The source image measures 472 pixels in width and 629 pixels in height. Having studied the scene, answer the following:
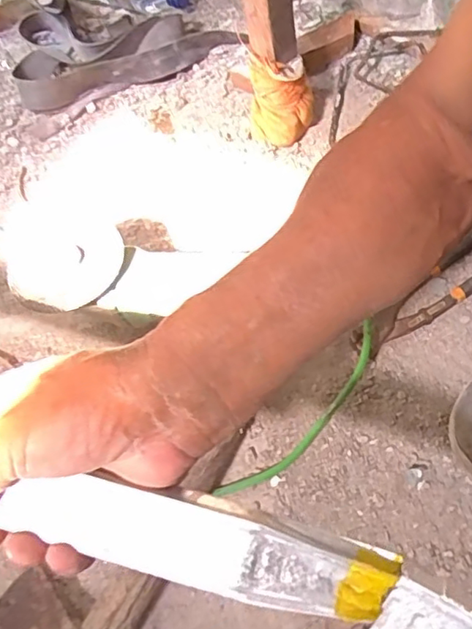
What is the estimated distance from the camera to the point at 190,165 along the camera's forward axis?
2.201ft

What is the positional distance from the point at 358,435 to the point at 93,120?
510mm

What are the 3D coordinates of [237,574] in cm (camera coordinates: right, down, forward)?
(0.3, 11.3, 26.0)

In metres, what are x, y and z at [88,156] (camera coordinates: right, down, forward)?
(-0.164, -0.186, 0.706)

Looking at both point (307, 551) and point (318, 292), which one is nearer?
point (307, 551)

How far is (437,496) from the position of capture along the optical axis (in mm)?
448

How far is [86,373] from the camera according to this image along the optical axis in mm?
264

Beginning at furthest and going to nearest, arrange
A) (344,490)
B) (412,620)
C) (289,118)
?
1. (289,118)
2. (344,490)
3. (412,620)

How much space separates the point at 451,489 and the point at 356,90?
0.48 meters

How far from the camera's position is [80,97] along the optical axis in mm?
749

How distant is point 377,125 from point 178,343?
156 mm

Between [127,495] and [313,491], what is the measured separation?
0.24 m

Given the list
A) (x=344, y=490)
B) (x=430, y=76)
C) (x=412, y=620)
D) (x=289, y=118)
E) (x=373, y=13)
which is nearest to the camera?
(x=412, y=620)

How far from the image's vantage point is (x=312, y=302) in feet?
0.93

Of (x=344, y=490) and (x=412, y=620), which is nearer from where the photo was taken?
(x=412, y=620)

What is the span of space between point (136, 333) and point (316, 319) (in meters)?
0.32

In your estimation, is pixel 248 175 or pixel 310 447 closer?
pixel 310 447

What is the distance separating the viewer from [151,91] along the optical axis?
741 mm

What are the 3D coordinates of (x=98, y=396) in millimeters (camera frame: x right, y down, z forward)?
(-54, 34, 256)

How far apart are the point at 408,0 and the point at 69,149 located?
46.1 centimetres

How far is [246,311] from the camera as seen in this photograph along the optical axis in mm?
275

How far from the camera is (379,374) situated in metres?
0.50

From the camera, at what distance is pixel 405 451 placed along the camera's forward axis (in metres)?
0.47
